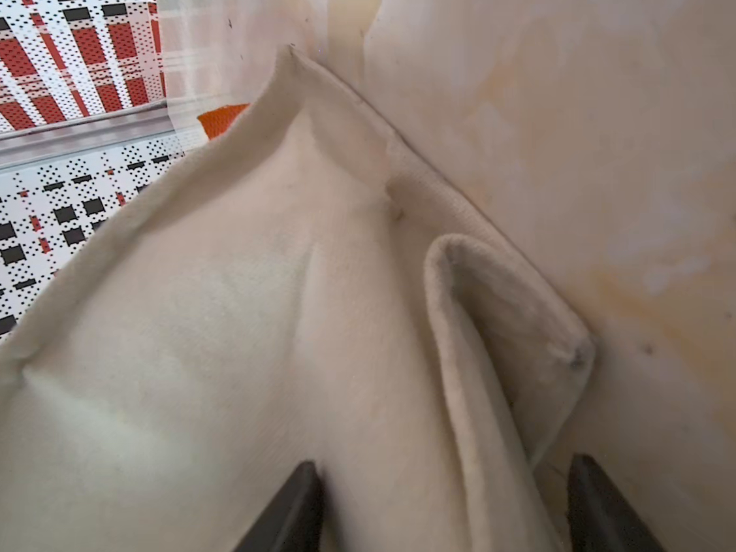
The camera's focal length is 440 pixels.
Query: Compute the left/right, up/down and forward/back components of the move to the bag seen at (454, 401), in the hand frame. Use inches. Number only. Count right and up and forward as positive.
Result: +0.1, +1.0, +0.0
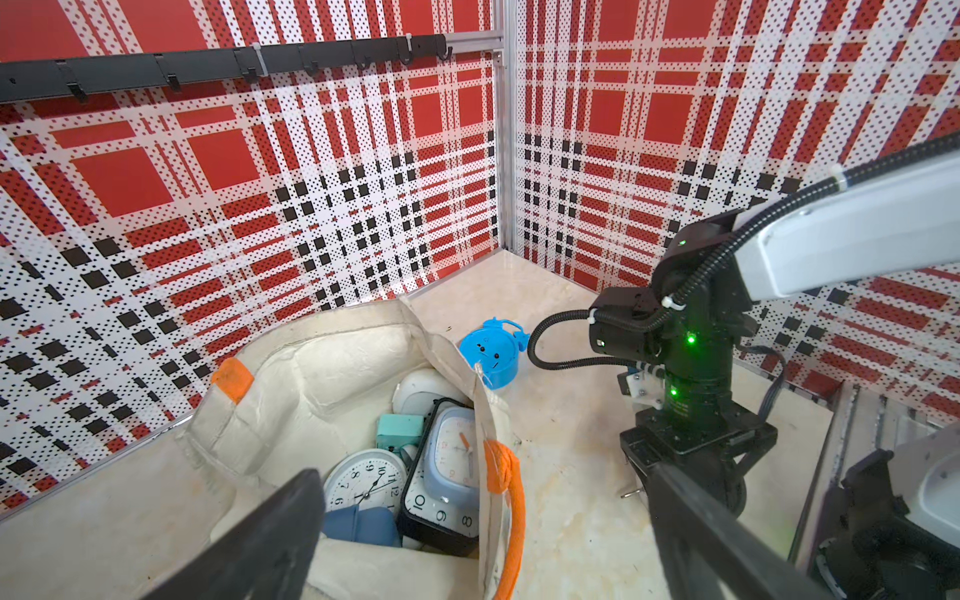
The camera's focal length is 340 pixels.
Query: Compute the left/right, up/down and forward/back components of the move to the orange handle seen at (517, 520), in the hand frame. Use inches. Number only. Use signs: + is right and up and forward.
Result: +1.1, -7.9, +4.4
